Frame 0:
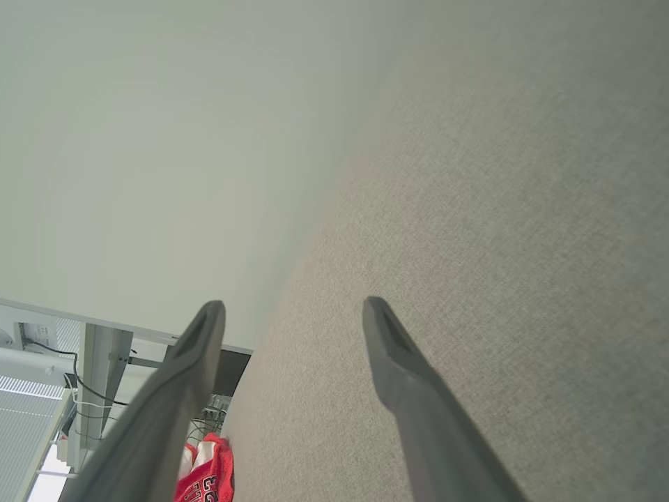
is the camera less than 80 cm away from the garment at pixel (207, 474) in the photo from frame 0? Yes
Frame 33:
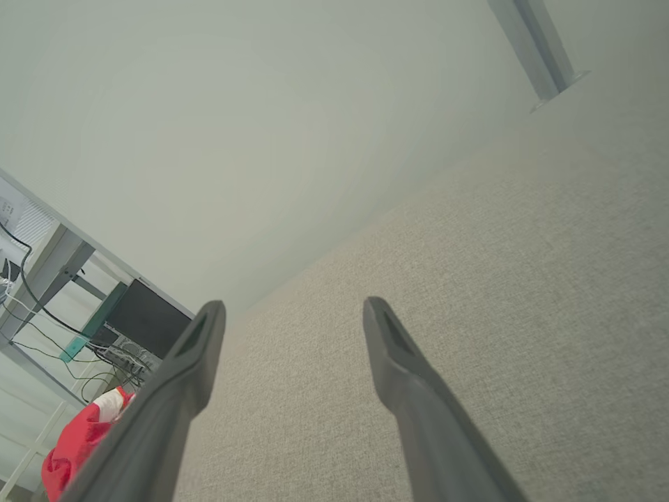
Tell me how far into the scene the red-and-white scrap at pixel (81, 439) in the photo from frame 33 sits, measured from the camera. Looks like 37.5 cm.
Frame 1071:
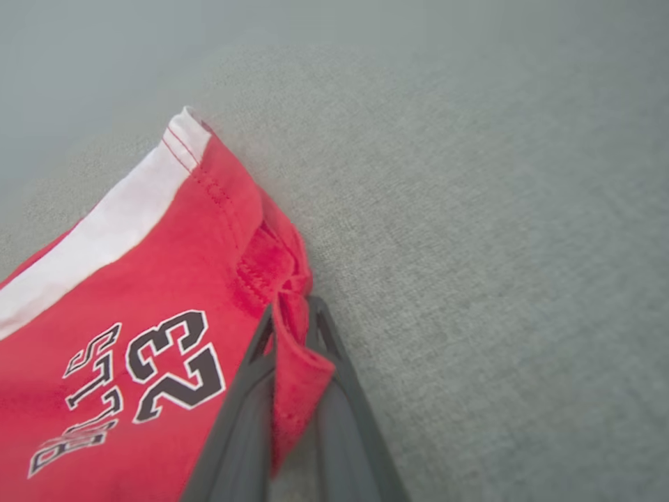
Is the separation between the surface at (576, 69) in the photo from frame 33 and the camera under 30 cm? No
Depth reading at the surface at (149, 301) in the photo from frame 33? Depth: 168.9 cm.
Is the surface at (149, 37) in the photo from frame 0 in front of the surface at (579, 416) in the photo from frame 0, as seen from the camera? No
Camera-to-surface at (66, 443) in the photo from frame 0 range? Roughly 115.0 cm.
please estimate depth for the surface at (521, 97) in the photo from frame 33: The camera is 65.4 cm from the surface at (521, 97) in the photo from frame 33.
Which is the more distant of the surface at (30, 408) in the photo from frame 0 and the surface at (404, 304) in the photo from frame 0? The surface at (30, 408) in the photo from frame 0, by depth.
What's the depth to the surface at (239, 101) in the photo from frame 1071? 19.9 cm from the camera.
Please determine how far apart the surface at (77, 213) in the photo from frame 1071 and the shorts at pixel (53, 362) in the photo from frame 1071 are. I'd say 11.4 cm.
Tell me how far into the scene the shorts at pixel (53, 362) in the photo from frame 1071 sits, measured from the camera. 11.3 cm, roughly.
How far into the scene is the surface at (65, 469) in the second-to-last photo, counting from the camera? The camera is 38.4 cm from the surface at (65, 469) in the second-to-last photo.
